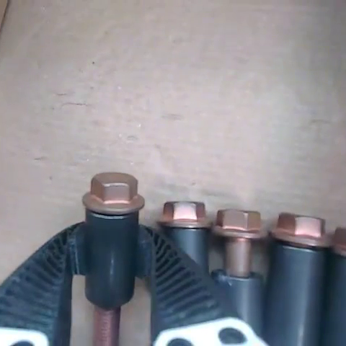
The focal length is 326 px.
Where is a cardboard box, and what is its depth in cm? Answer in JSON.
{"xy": [131, 86], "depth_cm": 16.5}
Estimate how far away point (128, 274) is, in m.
0.12
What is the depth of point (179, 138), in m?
0.16
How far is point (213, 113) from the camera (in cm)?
15.5
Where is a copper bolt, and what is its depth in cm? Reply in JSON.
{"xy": [112, 193], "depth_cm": 11.0}
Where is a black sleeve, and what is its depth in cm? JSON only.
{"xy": [109, 256], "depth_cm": 11.1}
